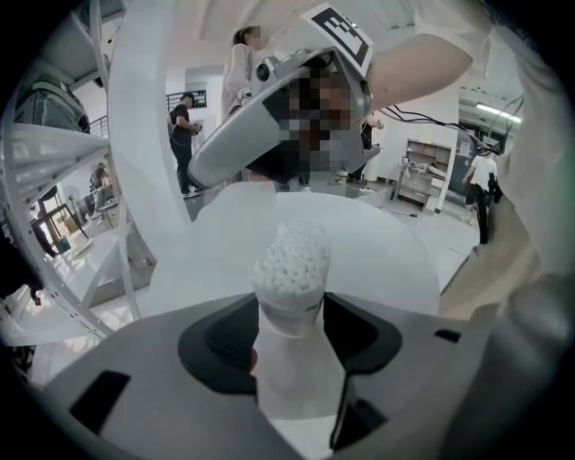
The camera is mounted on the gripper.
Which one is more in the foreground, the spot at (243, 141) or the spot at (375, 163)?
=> The spot at (243, 141).
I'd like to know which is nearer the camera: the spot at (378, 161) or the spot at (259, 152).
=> The spot at (259, 152).
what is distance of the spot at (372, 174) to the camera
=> 250cm.
